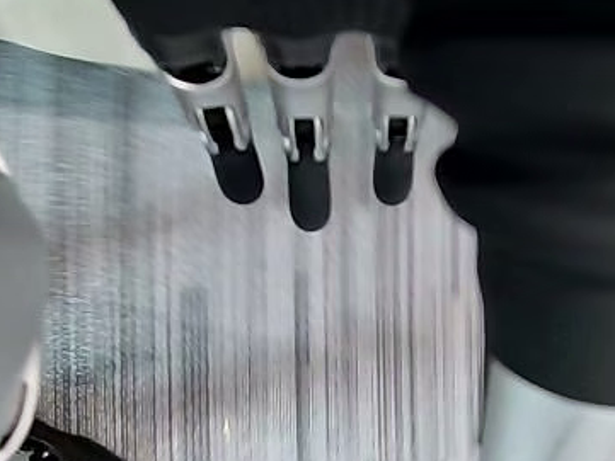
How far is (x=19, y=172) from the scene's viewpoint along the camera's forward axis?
56.1 centimetres

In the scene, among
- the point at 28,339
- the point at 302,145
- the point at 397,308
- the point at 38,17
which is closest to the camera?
the point at 28,339

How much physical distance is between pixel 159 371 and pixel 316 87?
0.471 meters

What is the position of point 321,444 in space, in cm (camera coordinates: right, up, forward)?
(1.6, -24.9, 57.9)

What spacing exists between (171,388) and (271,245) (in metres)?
0.190

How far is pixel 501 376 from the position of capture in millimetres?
72

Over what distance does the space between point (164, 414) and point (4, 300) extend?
46.8 cm

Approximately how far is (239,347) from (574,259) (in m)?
0.542

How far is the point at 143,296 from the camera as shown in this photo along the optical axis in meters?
0.563

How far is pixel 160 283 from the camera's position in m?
0.569

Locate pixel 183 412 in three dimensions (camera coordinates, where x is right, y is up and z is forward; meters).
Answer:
(-0.132, -0.195, 0.552)

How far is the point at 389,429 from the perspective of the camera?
23.63 inches

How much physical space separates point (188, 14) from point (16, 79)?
0.566 metres

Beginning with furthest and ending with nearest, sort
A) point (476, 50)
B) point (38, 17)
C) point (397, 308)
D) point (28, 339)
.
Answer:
point (397, 308)
point (38, 17)
point (28, 339)
point (476, 50)

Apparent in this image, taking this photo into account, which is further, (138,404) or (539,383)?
(138,404)

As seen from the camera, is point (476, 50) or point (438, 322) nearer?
point (476, 50)

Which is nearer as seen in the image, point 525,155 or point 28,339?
point 525,155

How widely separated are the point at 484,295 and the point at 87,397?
546mm

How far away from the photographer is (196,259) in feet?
1.909

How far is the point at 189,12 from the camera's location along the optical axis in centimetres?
8.2

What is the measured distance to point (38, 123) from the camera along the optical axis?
0.573 metres

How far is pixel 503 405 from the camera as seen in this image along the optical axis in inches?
2.83

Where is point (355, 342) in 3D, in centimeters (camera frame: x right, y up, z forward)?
(5.8, -13.4, 60.7)
